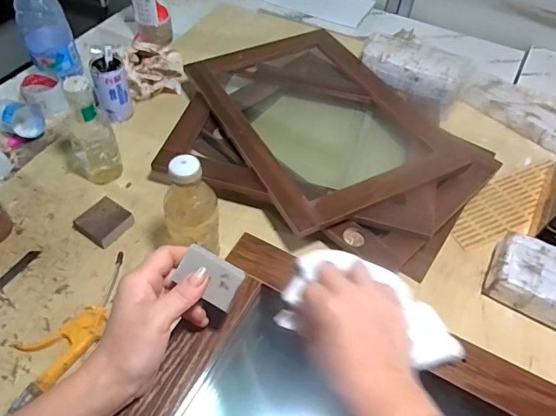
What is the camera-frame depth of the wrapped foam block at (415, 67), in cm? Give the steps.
Edge pixels: (366, 41), (463, 89)
Actual size across the view ≈ 22.5 cm
Size in pixels = sqrt((463 - 366)^2 + (89 - 41)^2) = 108 px
Focal length ≈ 430 px
Distance from the camera = focal length * actual size / size in pixels = 430 * 22.5 / 108 = 89.6 cm
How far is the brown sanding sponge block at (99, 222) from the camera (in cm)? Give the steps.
Edge pixels: (87, 238), (121, 205)
Actual size across the view ≈ 7.8 cm
Size in pixels = sqrt((121 - 87)^2 + (238 - 205)^2) = 47 px
Distance from the camera = focal length * actual size / size in pixels = 430 * 7.8 / 47 = 71.4 cm
